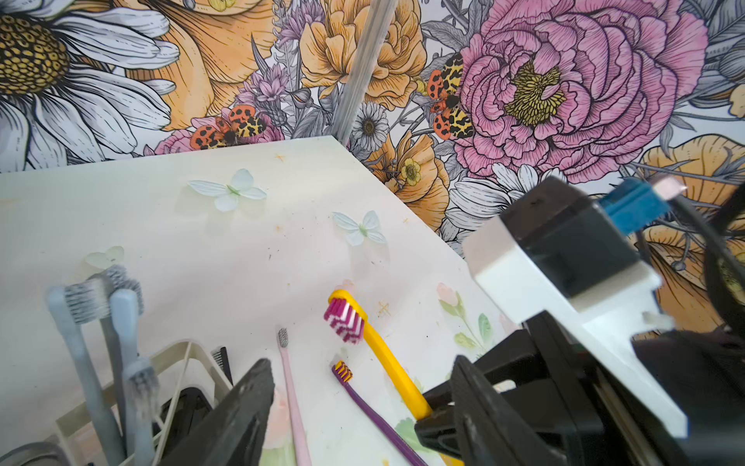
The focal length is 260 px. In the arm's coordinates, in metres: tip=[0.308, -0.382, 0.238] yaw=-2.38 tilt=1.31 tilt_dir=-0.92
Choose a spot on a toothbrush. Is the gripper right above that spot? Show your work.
Toothbrush: pixel (298, 432)
Spot straight below the gripper: (271, 465)
Gap right in the picture: about 0.021 m
Gap up in the picture: about 0.024 m
Picture right, in the arm's axes = (cos(yaw), sin(yaw)) = (cos(-2.38), sin(-2.38)) = (-0.724, -0.690)
Picture up, in the arm's axes = (-sin(yaw), cos(yaw)) = (0.690, -0.724)
Move = gap right * picture right + gap up * picture up = 0.021 * (-0.724, -0.690) + 0.024 * (0.690, -0.724) = (0.001, -0.032) m
Goal = tip + move = (0.308, -0.382) + (0.001, -0.032) = (0.309, -0.414) m
Length of the move = sqrt(0.001^2 + (-0.032)^2) = 0.032 m
Lined up (within 0.02 m)? 0.032 >= 0.02, so no
